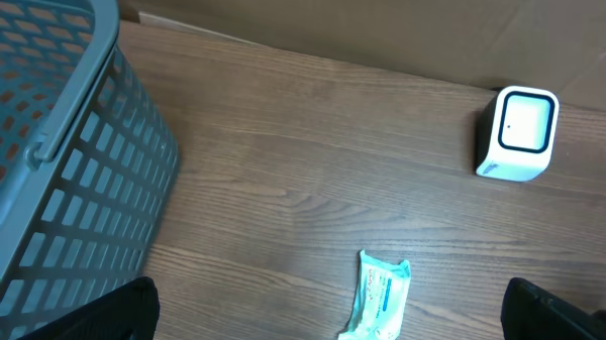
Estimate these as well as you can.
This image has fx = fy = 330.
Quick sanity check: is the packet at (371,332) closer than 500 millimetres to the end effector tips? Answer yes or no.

Yes

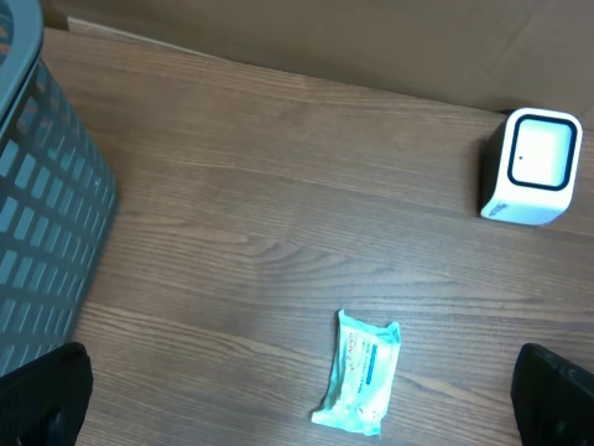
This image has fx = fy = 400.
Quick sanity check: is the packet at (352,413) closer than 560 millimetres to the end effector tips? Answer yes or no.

Yes

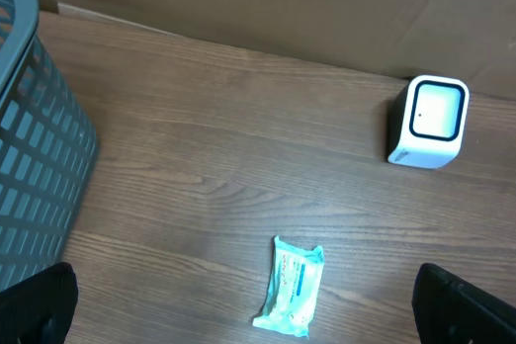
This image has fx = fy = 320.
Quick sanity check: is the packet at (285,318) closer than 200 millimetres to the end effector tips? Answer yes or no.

No

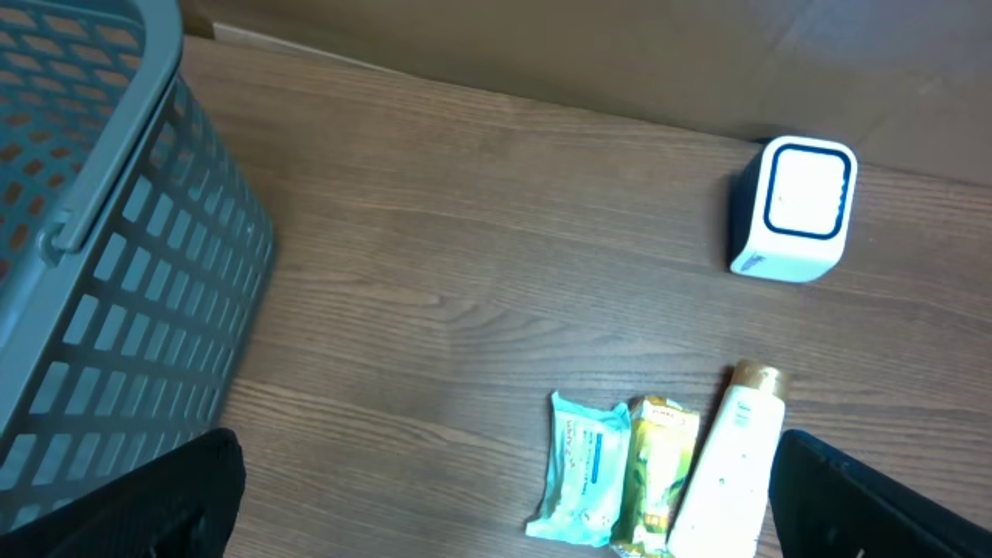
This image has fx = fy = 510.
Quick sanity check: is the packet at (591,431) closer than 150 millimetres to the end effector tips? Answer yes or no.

No

